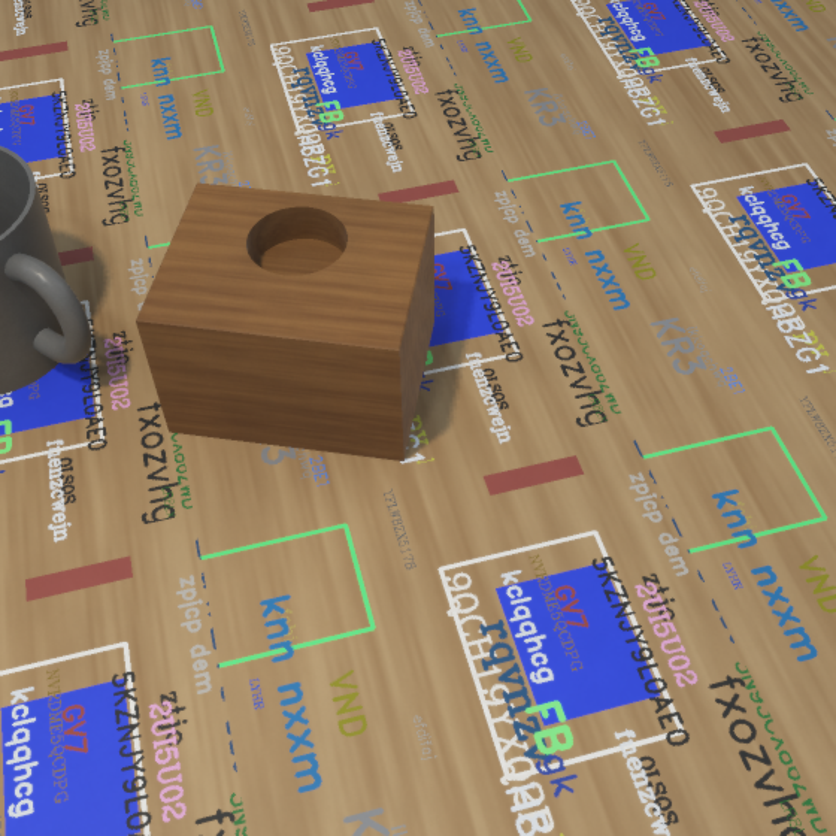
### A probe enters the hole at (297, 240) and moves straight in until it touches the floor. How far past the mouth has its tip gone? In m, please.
0.016 m

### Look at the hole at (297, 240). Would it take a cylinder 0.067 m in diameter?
no

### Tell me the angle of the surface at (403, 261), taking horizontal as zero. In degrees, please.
0 deg

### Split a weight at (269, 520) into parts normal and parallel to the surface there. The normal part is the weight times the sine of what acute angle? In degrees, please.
90 deg

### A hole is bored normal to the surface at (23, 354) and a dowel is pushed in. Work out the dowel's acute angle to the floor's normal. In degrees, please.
88 deg

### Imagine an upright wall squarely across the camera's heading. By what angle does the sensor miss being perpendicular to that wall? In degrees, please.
39 deg

